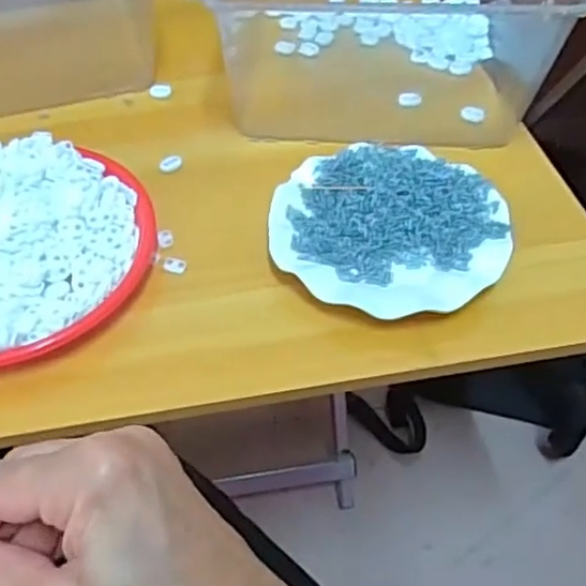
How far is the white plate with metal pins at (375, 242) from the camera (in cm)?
56.3
